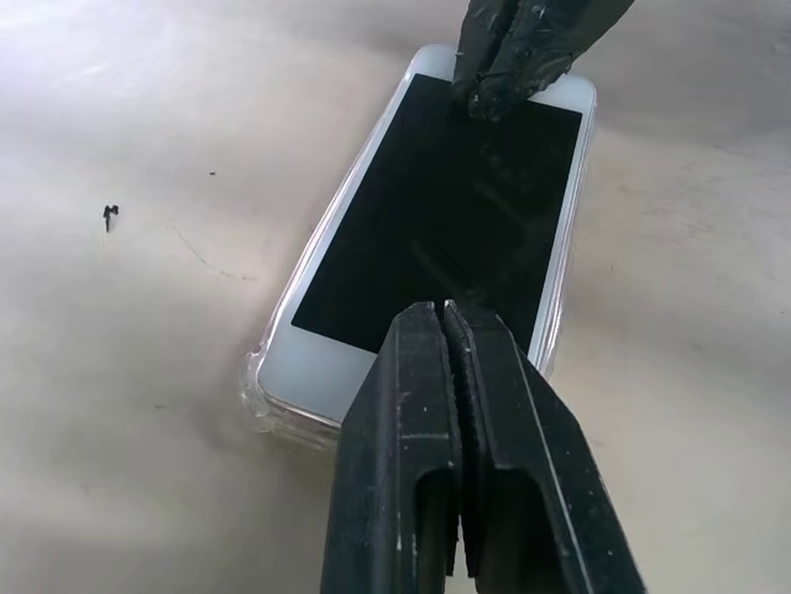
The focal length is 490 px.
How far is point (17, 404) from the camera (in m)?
0.095
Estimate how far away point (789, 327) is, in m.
0.109
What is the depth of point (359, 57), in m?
0.152
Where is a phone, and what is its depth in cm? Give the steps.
Position in the image: (454, 204)
Opposite edges: (317, 228), (560, 287)
Size in pixels = √((560 - 317)² + (287 - 228)²) = 250 px
Physical size ≈ 5.7 cm
Depth = focal length × physical size / size in pixels = 490 × 5.7 / 250 = 11.2 cm
